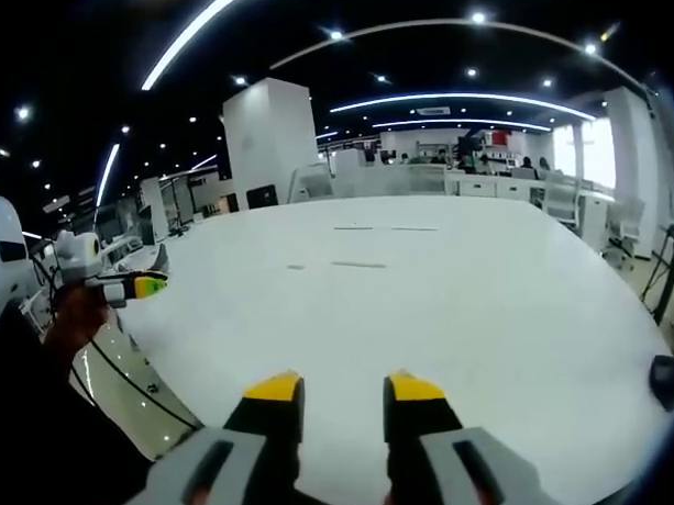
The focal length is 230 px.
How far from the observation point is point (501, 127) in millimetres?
4667

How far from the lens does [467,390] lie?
14.5cm

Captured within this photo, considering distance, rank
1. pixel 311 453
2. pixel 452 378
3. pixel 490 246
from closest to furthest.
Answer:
pixel 311 453
pixel 452 378
pixel 490 246

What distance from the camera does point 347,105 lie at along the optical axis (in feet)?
14.823

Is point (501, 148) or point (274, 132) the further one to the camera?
point (501, 148)

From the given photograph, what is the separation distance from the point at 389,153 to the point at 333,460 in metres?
6.671

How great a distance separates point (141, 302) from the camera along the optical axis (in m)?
0.391

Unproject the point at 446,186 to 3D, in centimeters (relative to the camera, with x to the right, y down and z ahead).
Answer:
(110.6, -68.7, 211.1)

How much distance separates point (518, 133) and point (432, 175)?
17.683ft

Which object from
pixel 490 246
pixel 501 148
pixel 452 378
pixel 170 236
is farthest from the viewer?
pixel 501 148

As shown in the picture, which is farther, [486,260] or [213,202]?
[213,202]

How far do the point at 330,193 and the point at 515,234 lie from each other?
8.057ft

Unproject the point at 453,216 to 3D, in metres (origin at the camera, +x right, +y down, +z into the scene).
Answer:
(0.360, -0.115, 0.655)

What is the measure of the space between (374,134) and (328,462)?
21.609 ft

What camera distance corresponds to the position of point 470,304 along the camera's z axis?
0.252 meters

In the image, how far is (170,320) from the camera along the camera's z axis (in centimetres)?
31.1

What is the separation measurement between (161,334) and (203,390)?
0.566ft

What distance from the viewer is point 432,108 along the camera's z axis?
4911mm

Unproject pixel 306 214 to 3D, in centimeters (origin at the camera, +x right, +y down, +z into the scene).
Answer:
(-13.2, -16.4, 99.2)

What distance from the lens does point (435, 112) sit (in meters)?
4.975

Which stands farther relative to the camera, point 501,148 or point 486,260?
point 501,148

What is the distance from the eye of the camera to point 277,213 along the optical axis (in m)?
1.197

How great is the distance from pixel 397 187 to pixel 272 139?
2.015 metres
